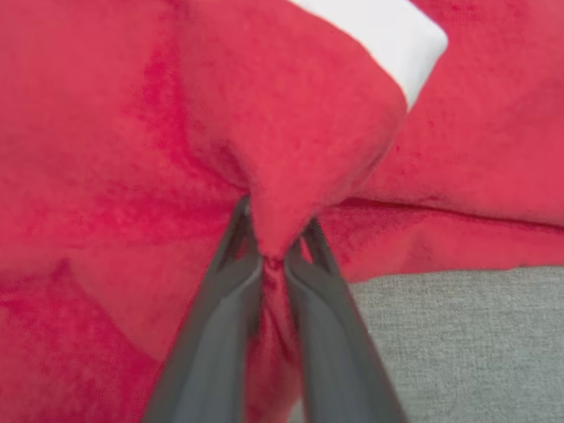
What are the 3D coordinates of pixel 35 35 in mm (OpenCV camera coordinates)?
(-68, -49, 111)

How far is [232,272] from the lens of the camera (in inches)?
3.09

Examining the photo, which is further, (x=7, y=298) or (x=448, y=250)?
(x=448, y=250)

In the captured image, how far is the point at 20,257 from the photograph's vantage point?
10.9cm

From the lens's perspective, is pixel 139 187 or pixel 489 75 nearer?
pixel 139 187

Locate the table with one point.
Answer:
(526,346)

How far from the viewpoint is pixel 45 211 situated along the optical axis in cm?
11.1

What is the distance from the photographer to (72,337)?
11.3 cm

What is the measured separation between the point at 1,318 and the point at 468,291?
0.167 metres

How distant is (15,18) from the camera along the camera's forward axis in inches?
4.41

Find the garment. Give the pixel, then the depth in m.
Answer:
(49, 121), 0.106 m

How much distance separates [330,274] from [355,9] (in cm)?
7.0

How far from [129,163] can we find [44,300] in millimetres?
45

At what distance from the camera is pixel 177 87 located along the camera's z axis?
0.110 m

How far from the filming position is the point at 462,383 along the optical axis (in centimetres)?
17.6

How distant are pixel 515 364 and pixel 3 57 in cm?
20.9

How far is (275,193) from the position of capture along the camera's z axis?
0.092 meters

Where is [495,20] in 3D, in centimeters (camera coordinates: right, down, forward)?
(8.9, -8.0, 17.7)
